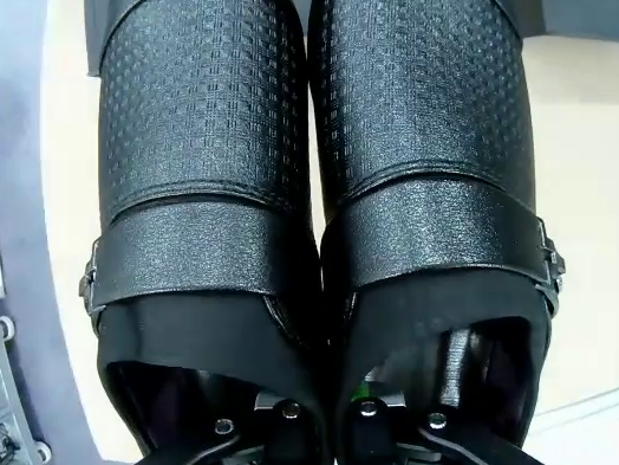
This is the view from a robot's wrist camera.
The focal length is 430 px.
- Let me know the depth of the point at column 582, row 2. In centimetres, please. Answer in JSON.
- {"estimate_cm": 29.3}
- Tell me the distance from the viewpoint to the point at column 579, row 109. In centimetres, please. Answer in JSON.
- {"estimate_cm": 36.3}
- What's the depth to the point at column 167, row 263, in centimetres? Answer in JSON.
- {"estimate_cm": 10.2}
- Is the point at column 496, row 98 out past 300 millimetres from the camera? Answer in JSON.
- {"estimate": false}
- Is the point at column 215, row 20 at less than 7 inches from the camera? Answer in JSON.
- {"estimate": true}
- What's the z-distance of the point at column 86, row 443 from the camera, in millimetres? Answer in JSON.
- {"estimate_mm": 1349}
